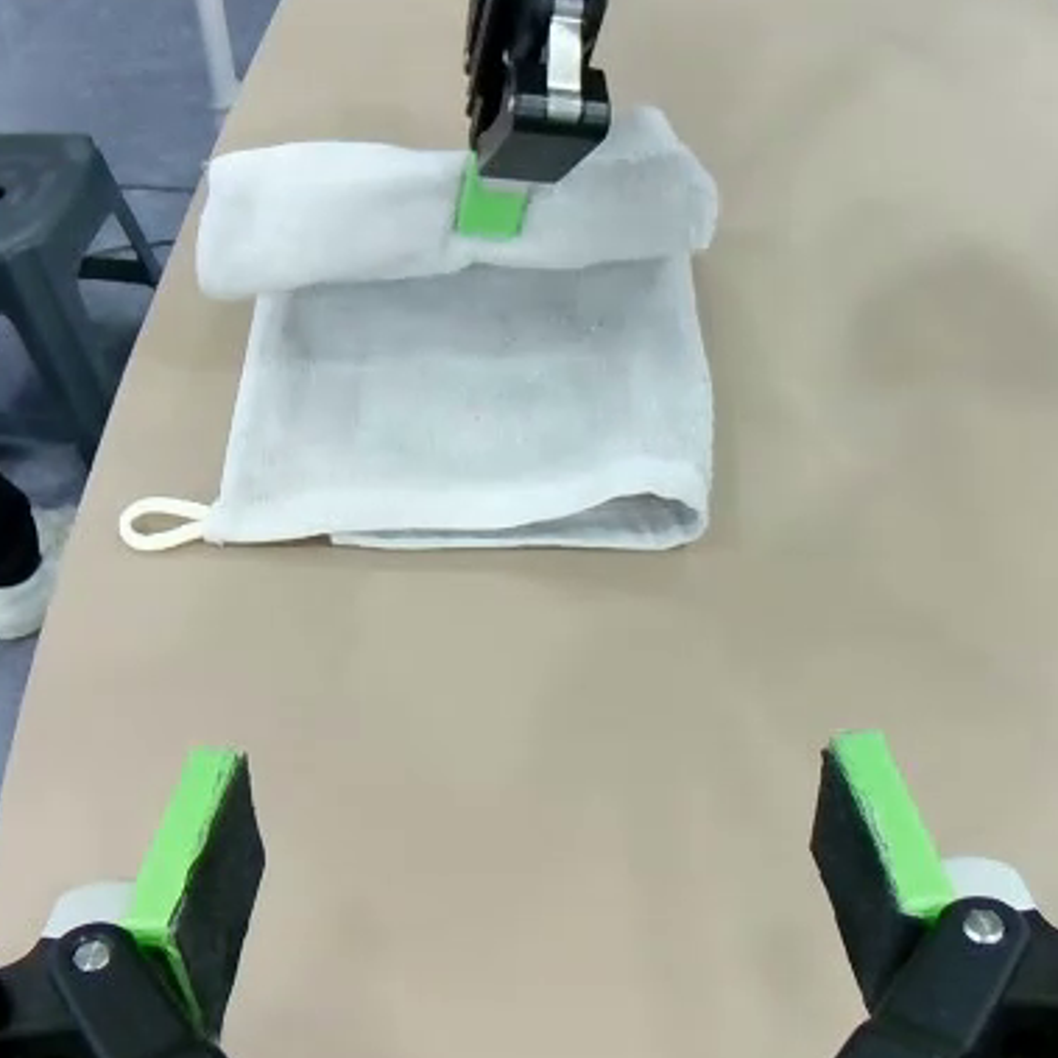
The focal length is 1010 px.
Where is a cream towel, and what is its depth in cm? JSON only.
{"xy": [470, 378], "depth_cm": 42.8}
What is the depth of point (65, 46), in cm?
214.8
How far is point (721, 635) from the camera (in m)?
0.365
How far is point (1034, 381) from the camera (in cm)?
44.4
